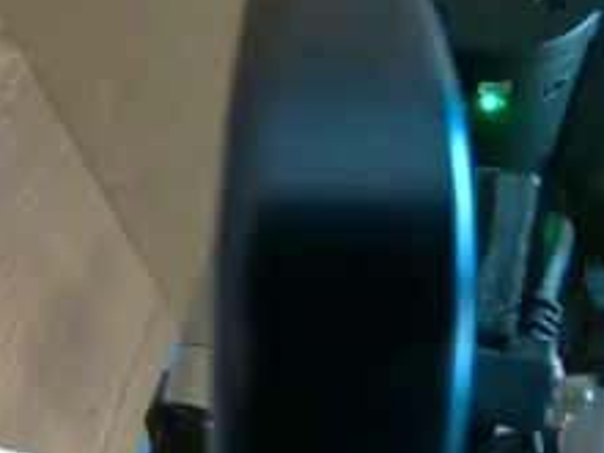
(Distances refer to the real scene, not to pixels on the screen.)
Prompt: how far the point at (78, 273) from the point at (193, 144)
Response: 20.6 cm

Prompt: The point at (86, 179) and the point at (594, 119): which of them is farther from the lens?
Response: the point at (86, 179)

Prompt: What is the depth value of the point at (78, 273)?
Response: 93.4 cm

Prompt: Checking: how far is the point at (193, 144) from my camera right now?
Response: 103.1 cm

Prompt: What's the depth to the point at (108, 160)?
Response: 104.4 cm

Prompt: What's the spatial distance between the point at (306, 256) and the point at (108, 160)?
Response: 102.5 cm

